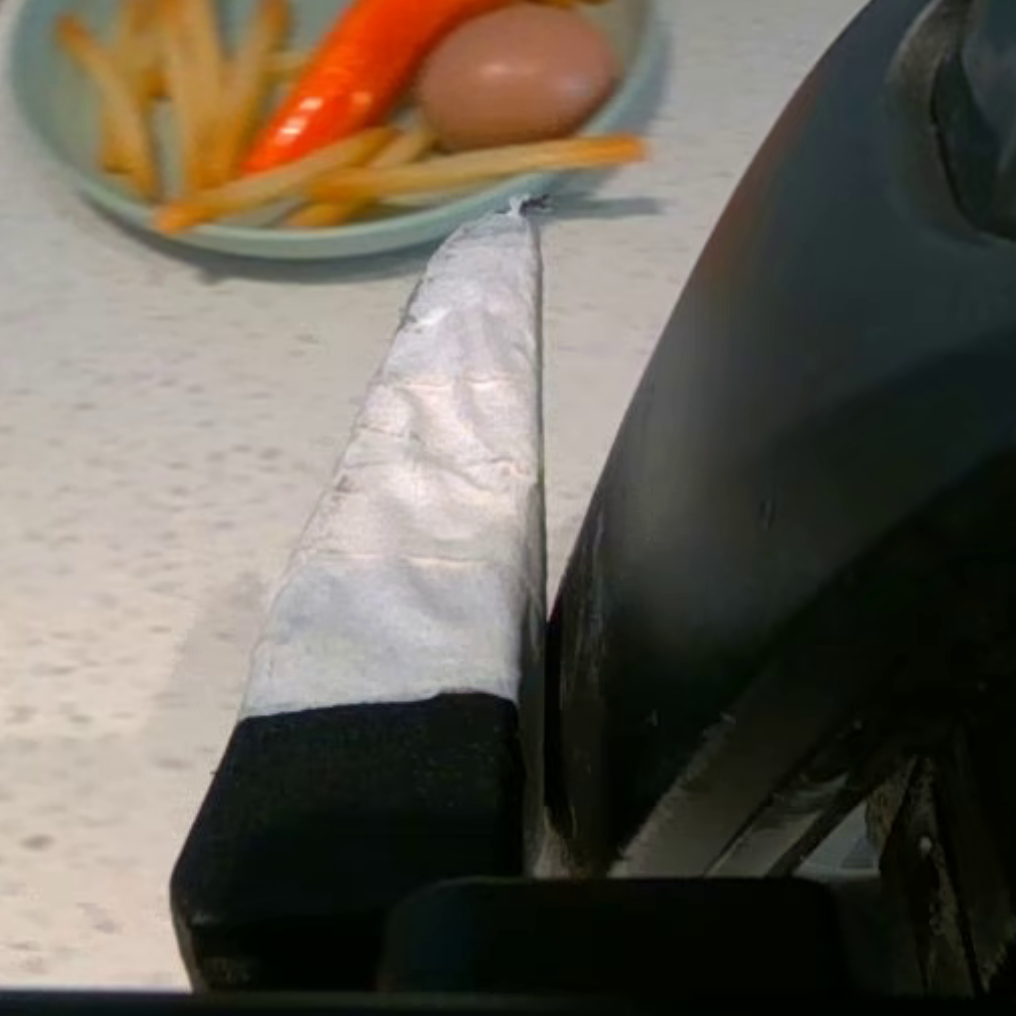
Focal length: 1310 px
Give three numbers, x, y, z, in meters: the position of the egg relative to the camera, with axes x right, y down, z forward.
Answer: (-0.012, -0.071, 0.367)
